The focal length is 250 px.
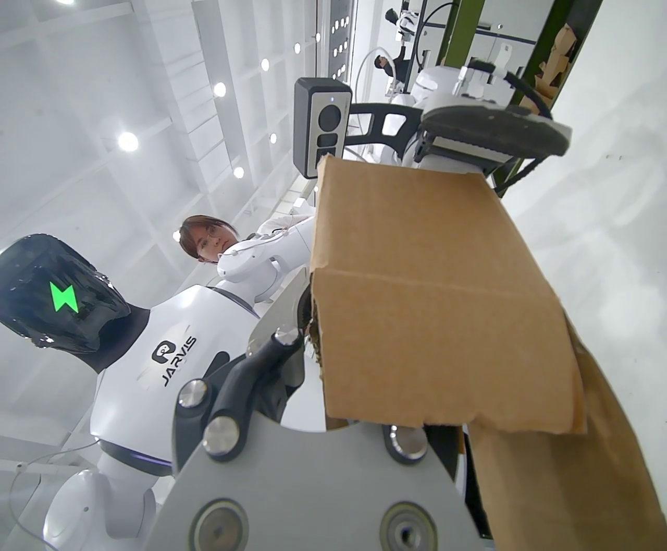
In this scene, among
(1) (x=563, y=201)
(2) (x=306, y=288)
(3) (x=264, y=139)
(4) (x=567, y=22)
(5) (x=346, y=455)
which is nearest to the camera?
(5) (x=346, y=455)

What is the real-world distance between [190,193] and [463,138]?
494.7 cm

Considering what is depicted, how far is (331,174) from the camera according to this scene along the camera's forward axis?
103mm

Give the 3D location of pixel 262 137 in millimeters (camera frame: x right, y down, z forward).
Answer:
(-1299, -2621, 4922)

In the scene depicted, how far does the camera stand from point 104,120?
115.59 inches

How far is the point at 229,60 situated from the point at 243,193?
7.200 feet

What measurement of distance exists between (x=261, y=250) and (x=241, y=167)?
4858mm

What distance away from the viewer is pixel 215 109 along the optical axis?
13.169ft

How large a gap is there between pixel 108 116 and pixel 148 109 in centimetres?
55.2

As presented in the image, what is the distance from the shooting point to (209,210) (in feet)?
14.362

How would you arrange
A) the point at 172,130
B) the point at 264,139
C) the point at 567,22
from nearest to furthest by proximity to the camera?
the point at 567,22
the point at 172,130
the point at 264,139

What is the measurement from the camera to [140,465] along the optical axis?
323 millimetres

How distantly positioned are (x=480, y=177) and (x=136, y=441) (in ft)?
1.531

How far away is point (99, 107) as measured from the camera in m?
2.846

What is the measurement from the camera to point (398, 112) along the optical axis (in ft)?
0.670

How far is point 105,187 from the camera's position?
3111 millimetres

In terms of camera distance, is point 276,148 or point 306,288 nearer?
point 306,288

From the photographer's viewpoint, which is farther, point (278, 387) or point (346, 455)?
point (278, 387)

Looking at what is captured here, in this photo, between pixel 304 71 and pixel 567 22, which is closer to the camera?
pixel 567 22

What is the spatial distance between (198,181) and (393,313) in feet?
15.891

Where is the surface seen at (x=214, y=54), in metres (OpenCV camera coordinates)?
(-1.721, -3.283, 3.589)

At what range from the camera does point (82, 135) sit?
274.1 centimetres

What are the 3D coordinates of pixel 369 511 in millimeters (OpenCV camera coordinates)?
(8, 46, 44)
